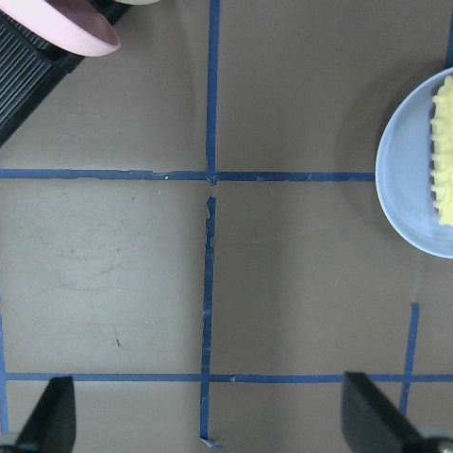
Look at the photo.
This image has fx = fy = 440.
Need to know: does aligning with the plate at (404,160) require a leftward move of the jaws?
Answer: No
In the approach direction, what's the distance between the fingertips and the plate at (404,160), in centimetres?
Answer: 31.7 cm
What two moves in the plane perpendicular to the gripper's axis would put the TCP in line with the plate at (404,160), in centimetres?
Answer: Right 23.3 cm, up 9.4 cm
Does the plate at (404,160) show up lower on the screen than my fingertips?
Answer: No
